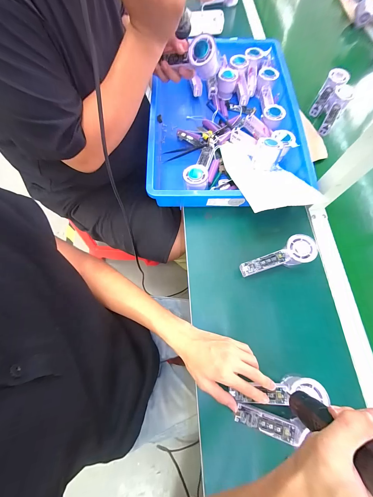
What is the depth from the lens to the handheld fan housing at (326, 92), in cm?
62.6
